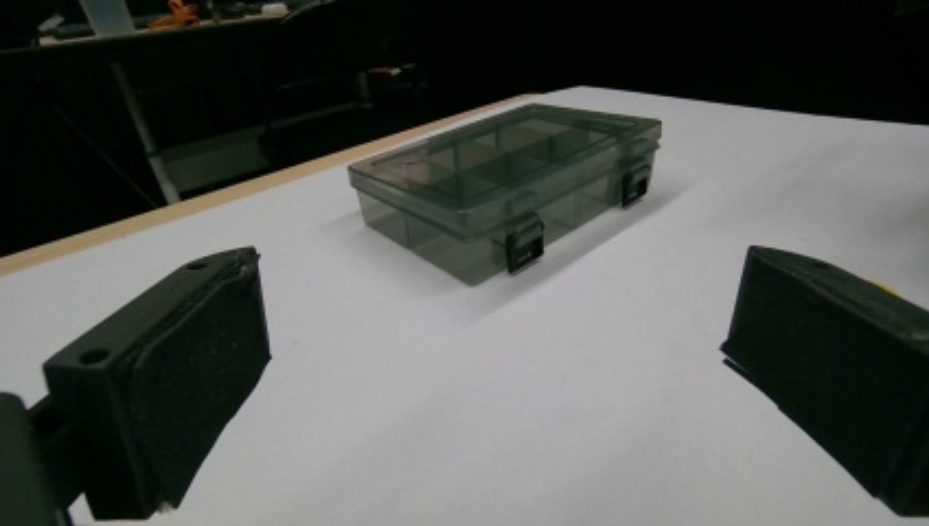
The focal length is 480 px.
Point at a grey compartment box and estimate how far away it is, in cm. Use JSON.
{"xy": [531, 183], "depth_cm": 27.9}
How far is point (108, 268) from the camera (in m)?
0.335
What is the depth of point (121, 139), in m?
1.525
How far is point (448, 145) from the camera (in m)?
0.391
